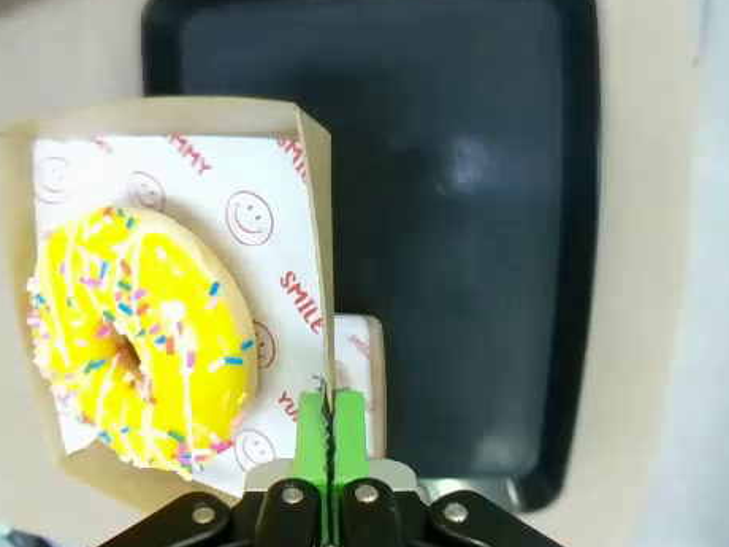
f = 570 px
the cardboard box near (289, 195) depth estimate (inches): 6
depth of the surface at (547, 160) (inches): 14
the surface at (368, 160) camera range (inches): 14
